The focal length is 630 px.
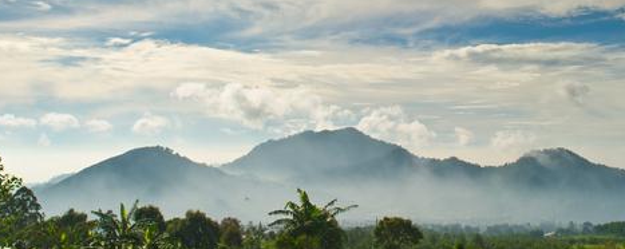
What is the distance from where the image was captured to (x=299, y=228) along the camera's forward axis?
56.5 m

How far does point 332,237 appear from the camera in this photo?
3014 inches

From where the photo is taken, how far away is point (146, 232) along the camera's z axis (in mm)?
63646

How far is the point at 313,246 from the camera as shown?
55.4 m

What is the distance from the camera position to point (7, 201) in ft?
57.6

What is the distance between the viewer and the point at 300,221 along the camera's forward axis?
186 ft
